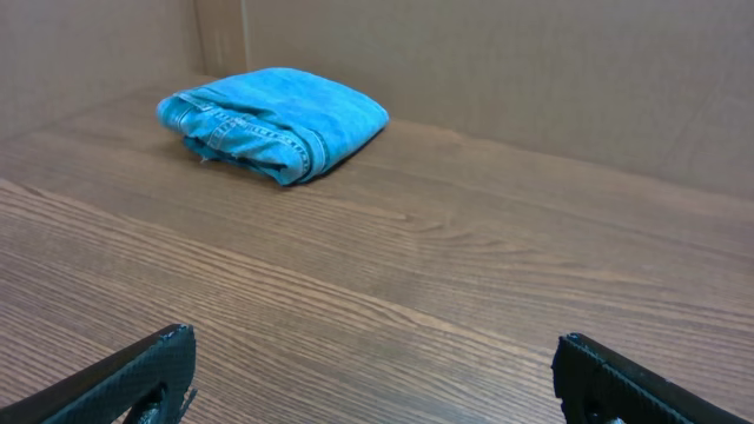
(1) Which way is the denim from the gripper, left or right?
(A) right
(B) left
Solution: B
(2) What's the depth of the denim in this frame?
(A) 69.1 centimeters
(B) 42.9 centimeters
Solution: B
